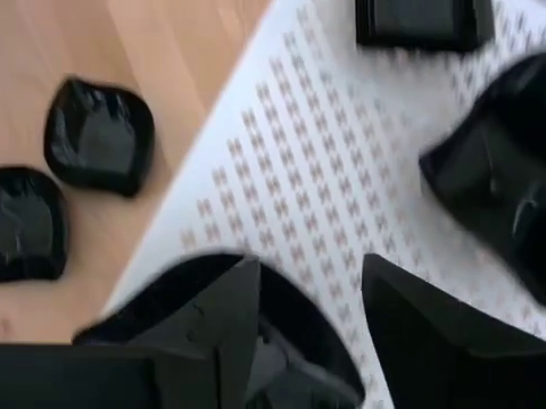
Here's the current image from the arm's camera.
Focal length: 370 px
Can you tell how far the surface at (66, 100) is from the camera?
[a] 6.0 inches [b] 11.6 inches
b
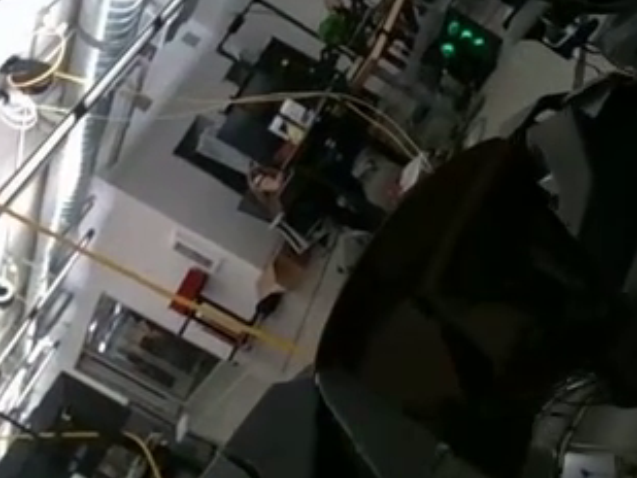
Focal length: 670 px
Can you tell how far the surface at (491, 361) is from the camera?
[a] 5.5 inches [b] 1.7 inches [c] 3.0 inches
a
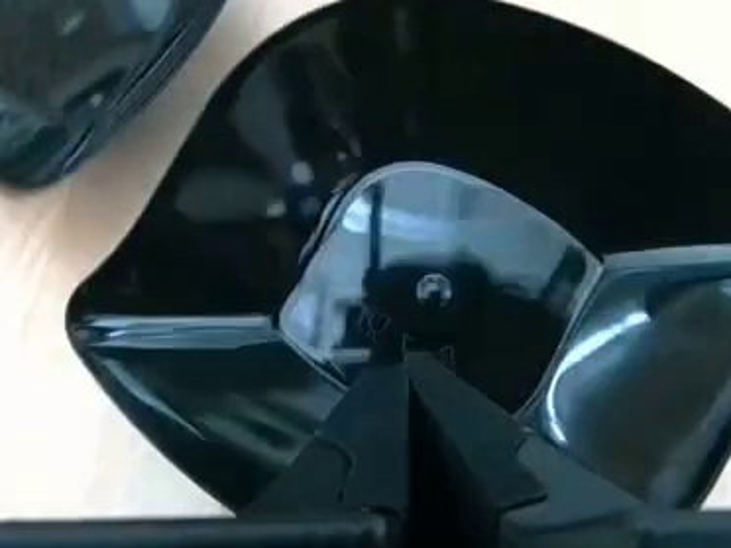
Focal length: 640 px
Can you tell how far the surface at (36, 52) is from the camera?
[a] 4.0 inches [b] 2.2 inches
a
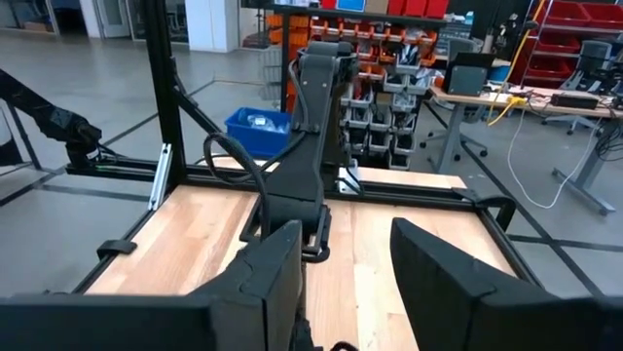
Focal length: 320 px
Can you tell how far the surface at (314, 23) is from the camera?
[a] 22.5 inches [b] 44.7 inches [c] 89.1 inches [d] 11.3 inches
c
